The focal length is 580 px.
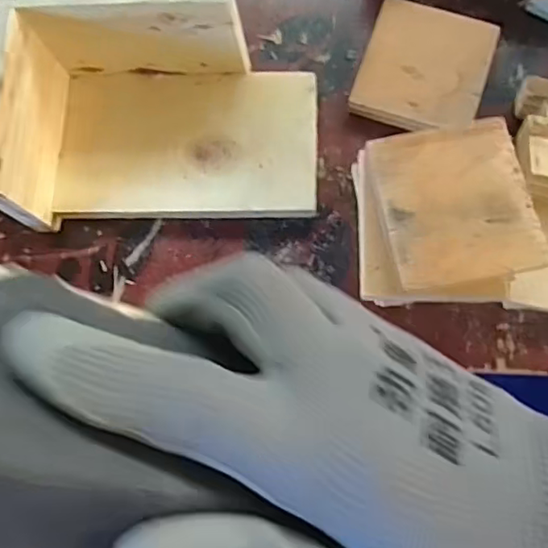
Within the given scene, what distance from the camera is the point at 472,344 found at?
0.372 meters

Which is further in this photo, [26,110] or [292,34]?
[292,34]

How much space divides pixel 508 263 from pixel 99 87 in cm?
29.8

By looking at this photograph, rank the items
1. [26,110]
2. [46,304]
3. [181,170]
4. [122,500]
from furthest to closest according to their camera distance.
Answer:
[181,170], [26,110], [46,304], [122,500]

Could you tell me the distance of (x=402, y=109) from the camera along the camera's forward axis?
38.4 cm

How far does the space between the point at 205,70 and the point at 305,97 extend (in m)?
0.073

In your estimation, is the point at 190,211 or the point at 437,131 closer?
the point at 437,131

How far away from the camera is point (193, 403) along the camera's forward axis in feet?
0.493

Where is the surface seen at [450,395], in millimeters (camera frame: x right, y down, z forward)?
(50, 34, 167)

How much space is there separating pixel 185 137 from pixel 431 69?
17.7 centimetres

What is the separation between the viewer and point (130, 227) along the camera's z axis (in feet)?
1.311

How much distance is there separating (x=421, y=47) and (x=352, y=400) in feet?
1.042

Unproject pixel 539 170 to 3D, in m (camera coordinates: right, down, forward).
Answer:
(0.159, -0.062, 0.335)

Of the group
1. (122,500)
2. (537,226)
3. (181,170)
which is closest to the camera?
(122,500)

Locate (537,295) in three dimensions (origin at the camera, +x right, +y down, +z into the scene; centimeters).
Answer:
(16.3, 1.3, 35.4)

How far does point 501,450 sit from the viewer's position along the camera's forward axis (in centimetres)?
15.7

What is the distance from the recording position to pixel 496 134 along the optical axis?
32.5cm

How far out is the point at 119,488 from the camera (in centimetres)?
14.4

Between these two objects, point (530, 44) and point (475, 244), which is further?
point (530, 44)

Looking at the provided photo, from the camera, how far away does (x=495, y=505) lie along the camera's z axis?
0.146 m

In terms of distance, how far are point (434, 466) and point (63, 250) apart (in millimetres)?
322

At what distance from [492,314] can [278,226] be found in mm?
152

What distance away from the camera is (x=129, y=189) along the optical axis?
390 millimetres
